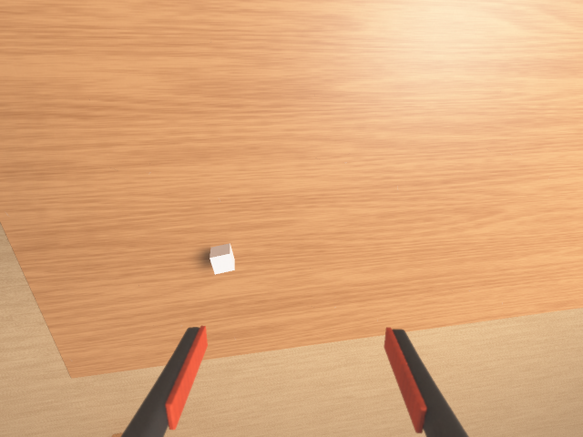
Input: how far is point column 167, row 30 from the block @ column 222, row 259 in real life
Answer in centimetres. Digits only.
Output: 24.1
Input: i need the depth for the block @ column 222, row 259
Answer in centimetres. Digits only.
Output: 38.4
Input: Point column 283, row 411 is how far from the camera (centimetres)? Digits only.
Output: 204.8
Input: the depth at point column 167, row 30 (centimetres)? Digits only.
Output: 29.6
Input: What's the camera depth reading for point column 243, row 418 (centimetres)? Digits only.
Output: 201.3
Input: distance camera point column 48, row 101
Answer in centimetres. Digits only.
Output: 30.5
